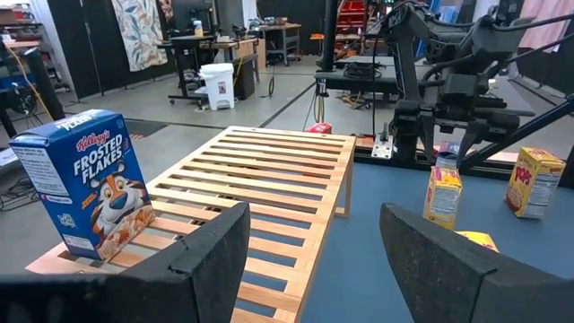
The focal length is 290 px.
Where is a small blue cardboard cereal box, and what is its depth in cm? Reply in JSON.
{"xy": [74, 152], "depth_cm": 23.0}
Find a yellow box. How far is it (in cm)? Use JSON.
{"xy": [445, 184], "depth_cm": 45.6}
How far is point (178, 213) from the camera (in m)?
0.330
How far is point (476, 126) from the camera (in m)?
0.467
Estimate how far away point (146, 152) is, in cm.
288.5
